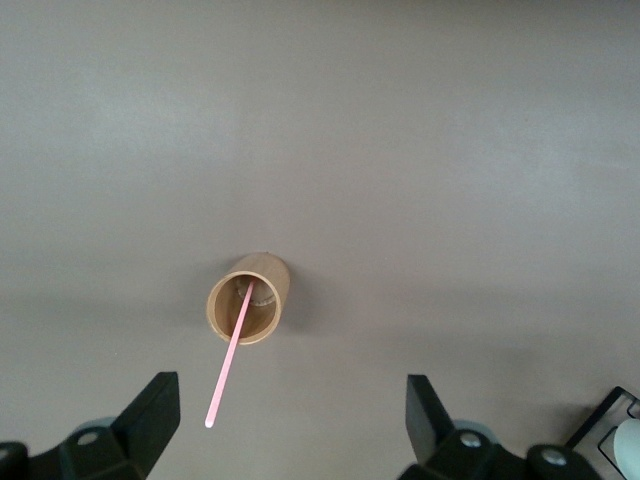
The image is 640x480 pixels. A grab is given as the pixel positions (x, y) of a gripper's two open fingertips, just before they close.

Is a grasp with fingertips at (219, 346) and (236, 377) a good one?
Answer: No

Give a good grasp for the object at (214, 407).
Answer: [[213, 361], [241, 364]]

